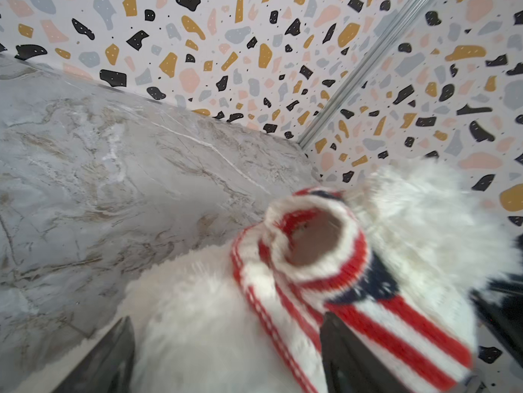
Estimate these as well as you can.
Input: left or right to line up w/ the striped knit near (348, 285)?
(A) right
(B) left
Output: A
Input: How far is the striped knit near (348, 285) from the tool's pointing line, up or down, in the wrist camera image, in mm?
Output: 5 mm up
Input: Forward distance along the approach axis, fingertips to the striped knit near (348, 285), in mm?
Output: 16 mm
